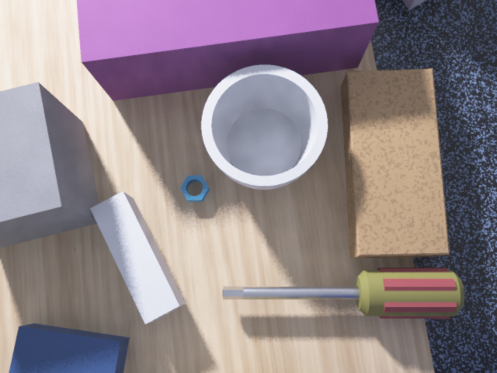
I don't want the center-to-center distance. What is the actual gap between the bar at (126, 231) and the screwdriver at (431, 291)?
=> 20 millimeters
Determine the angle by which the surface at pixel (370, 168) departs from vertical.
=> 90°
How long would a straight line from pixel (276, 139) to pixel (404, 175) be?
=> 66 millimeters
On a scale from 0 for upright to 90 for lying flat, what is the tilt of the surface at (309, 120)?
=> 7°
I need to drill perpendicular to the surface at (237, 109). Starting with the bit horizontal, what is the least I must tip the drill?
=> 11°
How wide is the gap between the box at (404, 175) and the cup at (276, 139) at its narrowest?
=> 16 millimeters
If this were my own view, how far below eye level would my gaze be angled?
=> 79°
